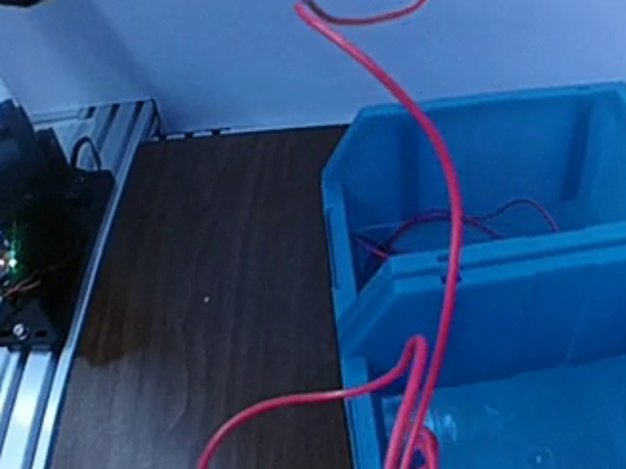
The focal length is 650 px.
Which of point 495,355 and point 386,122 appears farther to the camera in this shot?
point 386,122

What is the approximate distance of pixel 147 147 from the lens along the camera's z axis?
2.074 ft

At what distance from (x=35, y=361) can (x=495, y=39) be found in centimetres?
51.5

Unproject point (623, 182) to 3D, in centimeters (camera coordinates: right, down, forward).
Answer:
(22.8, -3.8, 43.9)

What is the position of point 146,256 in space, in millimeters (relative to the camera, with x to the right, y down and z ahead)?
(-140, 19, 533)

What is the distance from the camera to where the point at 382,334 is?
36.7 cm

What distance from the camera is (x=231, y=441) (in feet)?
1.35

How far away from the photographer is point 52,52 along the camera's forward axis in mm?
637

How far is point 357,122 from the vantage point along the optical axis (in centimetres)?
44.7

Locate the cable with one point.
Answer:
(453, 208)

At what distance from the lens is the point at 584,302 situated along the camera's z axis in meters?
0.36

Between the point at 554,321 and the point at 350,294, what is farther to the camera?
the point at 350,294

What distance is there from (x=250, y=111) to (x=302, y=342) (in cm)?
31.5

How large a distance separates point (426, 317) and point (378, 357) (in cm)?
4.4

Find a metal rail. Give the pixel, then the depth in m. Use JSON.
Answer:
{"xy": [0, 387], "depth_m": 0.455}

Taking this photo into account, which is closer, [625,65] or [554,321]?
[554,321]

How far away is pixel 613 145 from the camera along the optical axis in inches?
17.63

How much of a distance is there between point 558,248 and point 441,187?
16.2 cm

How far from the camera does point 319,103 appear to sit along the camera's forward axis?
2.217ft
